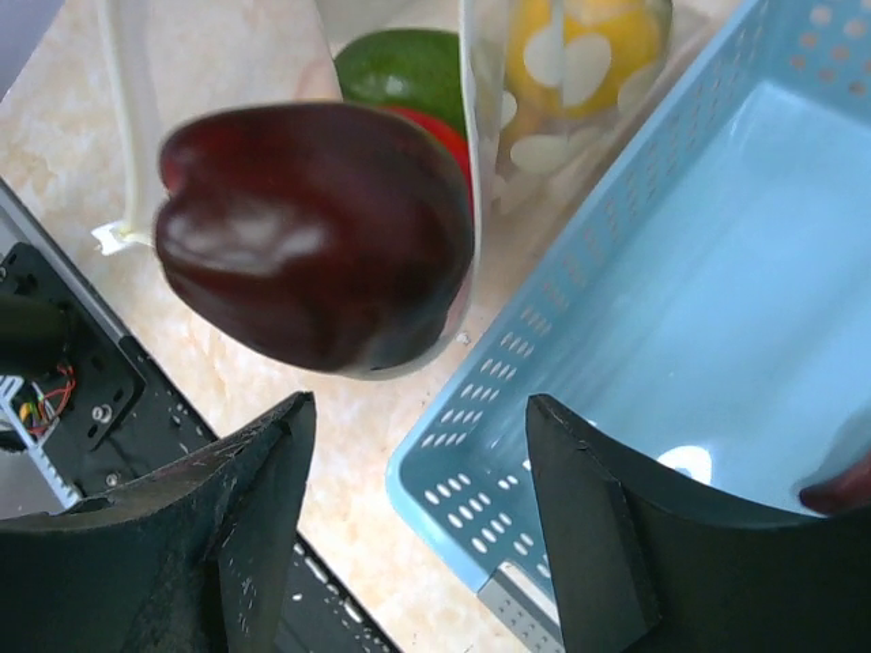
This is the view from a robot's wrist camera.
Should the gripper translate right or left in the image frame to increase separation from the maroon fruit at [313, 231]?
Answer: right
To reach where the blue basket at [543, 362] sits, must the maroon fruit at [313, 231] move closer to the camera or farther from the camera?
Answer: farther
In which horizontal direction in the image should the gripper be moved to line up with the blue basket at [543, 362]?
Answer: right
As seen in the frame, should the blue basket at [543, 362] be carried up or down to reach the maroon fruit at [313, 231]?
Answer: up
